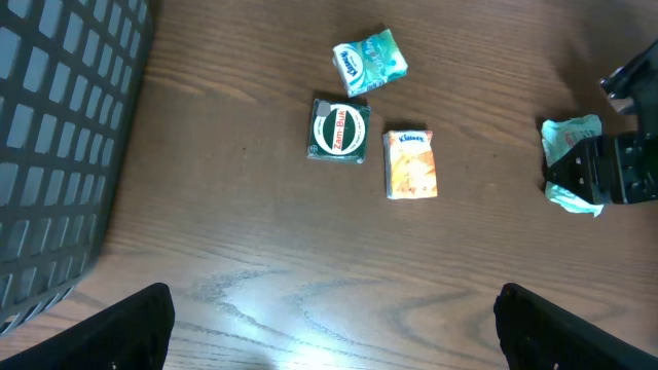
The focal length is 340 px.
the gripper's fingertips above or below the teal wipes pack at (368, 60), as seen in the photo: below
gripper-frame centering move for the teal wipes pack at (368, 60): right 3.9 centimetres / up 3.6 centimetres
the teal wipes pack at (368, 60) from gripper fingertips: 31.3 centimetres
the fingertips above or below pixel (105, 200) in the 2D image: below
